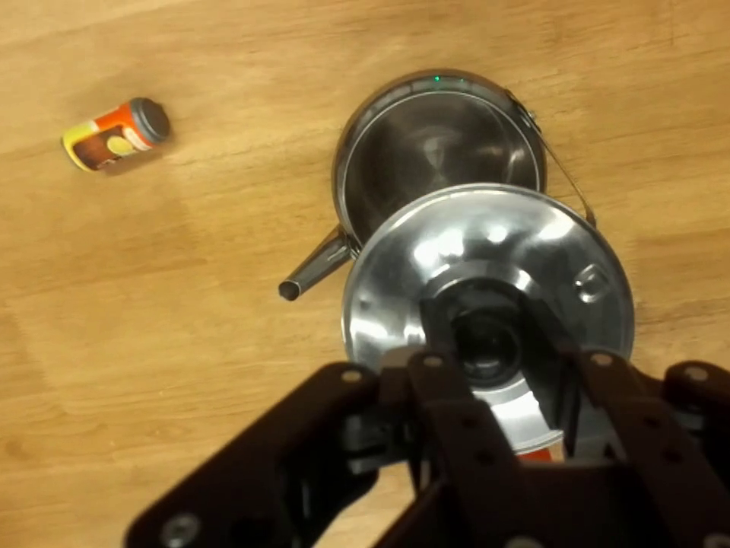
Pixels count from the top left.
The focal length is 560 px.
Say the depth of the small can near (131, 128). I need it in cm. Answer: 32.1
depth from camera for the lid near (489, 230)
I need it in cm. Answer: 17.8
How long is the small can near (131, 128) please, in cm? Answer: 6.0
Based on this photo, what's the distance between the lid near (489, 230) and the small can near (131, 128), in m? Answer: 0.242
